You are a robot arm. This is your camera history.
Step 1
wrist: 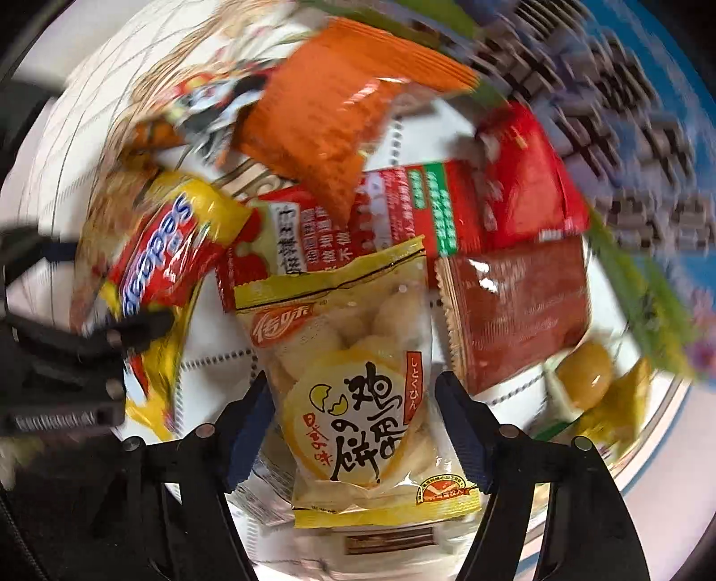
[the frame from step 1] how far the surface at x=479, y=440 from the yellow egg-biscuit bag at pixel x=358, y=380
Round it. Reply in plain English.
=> Straight-line distance, the surface at x=479, y=440 to the yellow egg-biscuit bag at pixel x=358, y=380: 0.05 metres.
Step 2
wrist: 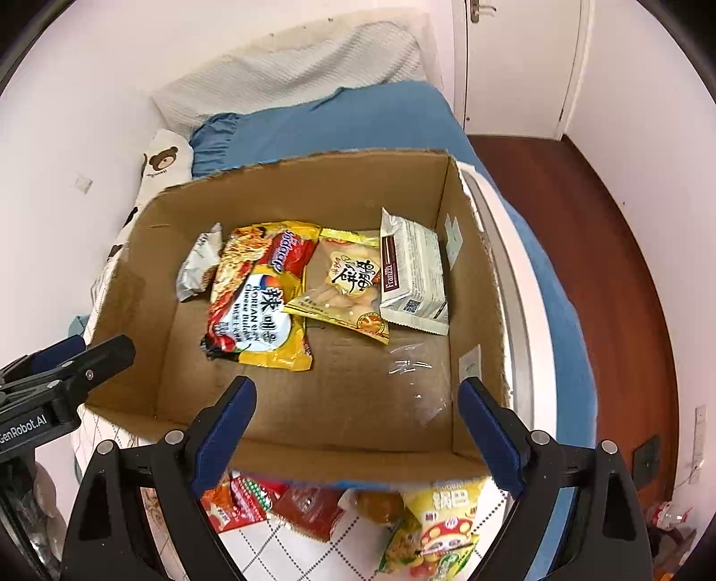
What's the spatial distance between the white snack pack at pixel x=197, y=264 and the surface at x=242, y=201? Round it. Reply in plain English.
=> A straight line from the white snack pack at pixel x=197, y=264 to the surface at x=242, y=201 would be 0.08 metres long.
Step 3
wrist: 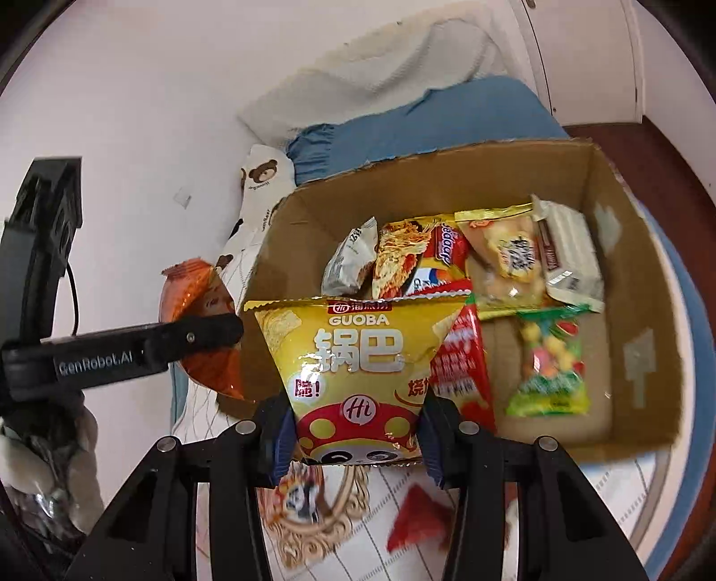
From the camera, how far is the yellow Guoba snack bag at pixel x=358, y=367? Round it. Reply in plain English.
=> The distance from the camera to the yellow Guoba snack bag at pixel x=358, y=367 is 0.09 metres.
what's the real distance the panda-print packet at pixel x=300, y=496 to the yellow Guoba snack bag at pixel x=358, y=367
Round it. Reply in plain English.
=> Going straight from the panda-print packet at pixel x=300, y=496 to the yellow Guoba snack bag at pixel x=358, y=367 covers 0.23 metres.
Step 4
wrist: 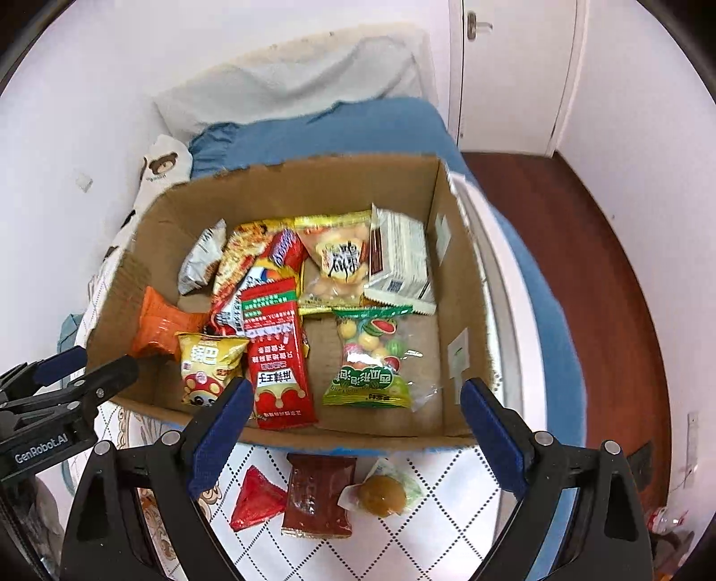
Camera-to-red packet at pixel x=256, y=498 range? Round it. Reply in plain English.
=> From where the picture was taken, the red packet at pixel x=256, y=498 is about 0.20 metres away.
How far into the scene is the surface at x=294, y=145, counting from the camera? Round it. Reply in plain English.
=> The surface at x=294, y=145 lies at roughly 1.01 metres from the camera.
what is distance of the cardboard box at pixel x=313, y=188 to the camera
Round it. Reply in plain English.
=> The cardboard box at pixel x=313, y=188 sits 0.28 metres from the camera.
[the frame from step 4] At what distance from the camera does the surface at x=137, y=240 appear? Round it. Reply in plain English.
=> The range from the camera to the surface at x=137, y=240 is 0.22 metres.
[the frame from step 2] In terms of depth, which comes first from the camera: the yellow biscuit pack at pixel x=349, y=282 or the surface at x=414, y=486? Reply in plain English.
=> The nearer to the camera, of the yellow biscuit pack at pixel x=349, y=282 and the surface at x=414, y=486, is the surface at x=414, y=486.
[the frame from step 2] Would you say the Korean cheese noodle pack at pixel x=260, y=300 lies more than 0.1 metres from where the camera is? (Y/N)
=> Y
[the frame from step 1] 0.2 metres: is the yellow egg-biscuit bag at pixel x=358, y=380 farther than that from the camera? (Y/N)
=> N
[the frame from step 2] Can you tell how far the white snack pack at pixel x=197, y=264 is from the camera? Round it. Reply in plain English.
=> The depth at the white snack pack at pixel x=197, y=264 is 0.26 metres.
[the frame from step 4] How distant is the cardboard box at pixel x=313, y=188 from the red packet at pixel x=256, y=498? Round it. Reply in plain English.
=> Between the red packet at pixel x=256, y=498 and the cardboard box at pixel x=313, y=188, the distance is 0.32 metres.
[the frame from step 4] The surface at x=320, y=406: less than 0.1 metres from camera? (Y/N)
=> N
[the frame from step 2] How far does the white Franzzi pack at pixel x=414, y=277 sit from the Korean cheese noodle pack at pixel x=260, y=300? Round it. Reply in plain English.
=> distance from the Korean cheese noodle pack at pixel x=260, y=300 to the white Franzzi pack at pixel x=414, y=277 is roughly 0.14 metres
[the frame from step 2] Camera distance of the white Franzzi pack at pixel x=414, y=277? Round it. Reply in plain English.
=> The white Franzzi pack at pixel x=414, y=277 has a depth from the camera of 0.23 metres.
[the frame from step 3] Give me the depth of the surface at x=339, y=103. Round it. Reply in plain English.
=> Seen from the camera, the surface at x=339, y=103 lies at a depth of 1.21 metres.
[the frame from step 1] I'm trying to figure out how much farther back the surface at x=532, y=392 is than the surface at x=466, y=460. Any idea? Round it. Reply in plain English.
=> The surface at x=532, y=392 is farther from the camera than the surface at x=466, y=460 by 0.05 metres.
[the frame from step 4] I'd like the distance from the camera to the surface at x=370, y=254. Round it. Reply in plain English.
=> From the lens, the surface at x=370, y=254 is about 0.28 metres away.
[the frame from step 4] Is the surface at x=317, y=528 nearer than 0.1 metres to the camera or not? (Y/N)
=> N
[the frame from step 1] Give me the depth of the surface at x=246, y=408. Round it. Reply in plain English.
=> The depth at the surface at x=246, y=408 is 0.08 metres.
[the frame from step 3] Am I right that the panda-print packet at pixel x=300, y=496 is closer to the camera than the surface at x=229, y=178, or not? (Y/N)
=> Y
